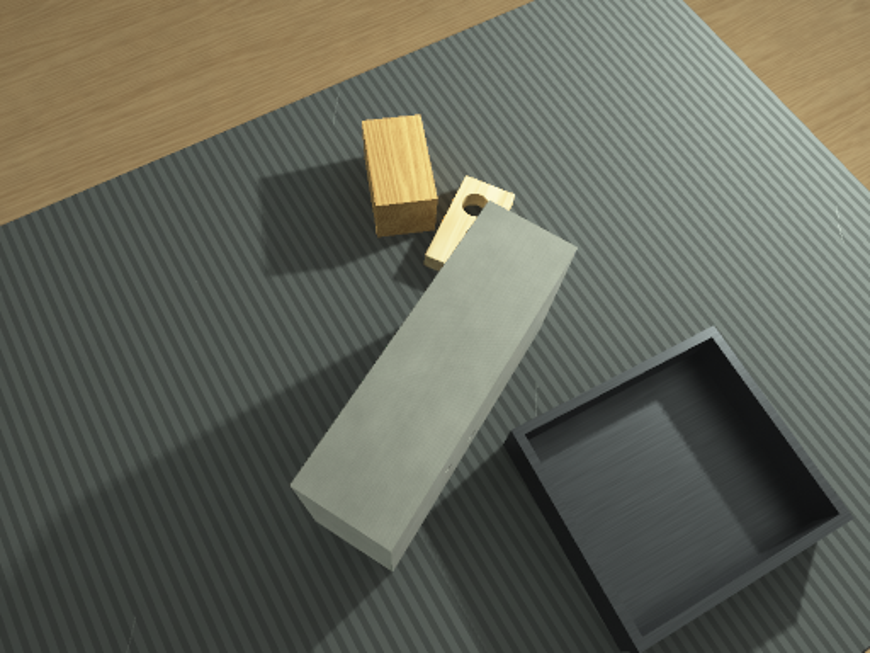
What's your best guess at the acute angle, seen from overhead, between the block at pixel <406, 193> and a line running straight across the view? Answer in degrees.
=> 80 degrees
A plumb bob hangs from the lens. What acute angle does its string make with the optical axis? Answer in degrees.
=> 24 degrees
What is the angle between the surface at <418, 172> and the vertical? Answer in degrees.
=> 90 degrees
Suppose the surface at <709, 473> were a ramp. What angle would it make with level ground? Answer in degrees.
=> 0 degrees
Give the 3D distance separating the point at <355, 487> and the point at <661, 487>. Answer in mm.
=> 251 millimeters
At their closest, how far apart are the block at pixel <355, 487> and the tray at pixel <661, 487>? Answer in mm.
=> 21 millimeters
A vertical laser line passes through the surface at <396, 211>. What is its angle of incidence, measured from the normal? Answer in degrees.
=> 88 degrees
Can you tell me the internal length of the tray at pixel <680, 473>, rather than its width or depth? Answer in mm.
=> 165 millimeters
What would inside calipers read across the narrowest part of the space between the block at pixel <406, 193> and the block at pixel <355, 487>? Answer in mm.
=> 63 millimeters
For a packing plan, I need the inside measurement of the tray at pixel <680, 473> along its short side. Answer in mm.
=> 147 millimeters
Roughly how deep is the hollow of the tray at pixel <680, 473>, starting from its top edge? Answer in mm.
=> 34 millimeters
